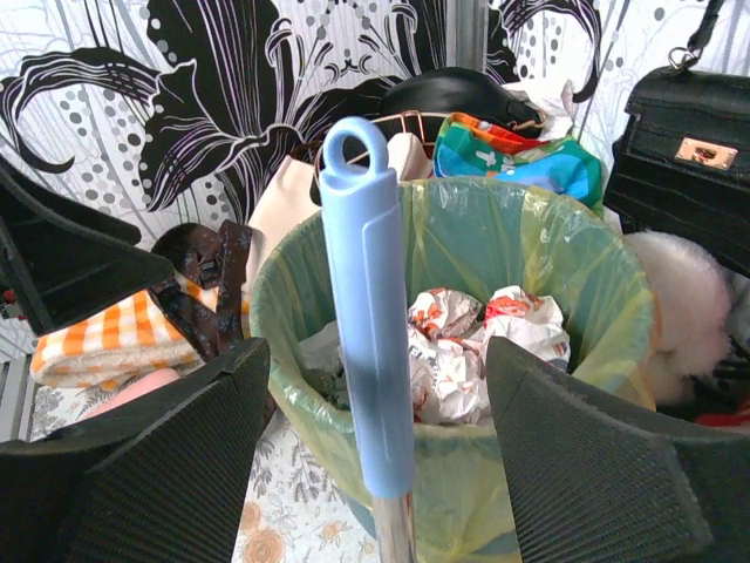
Find the thin translucent yellow-green trash bag. Give the pixel, then the depth in cm. (586, 293), 33 centimeters
Where in the image do you see a pale blue plastic handle, and how far from the camera (in cm)? (366, 329), 14 centimeters
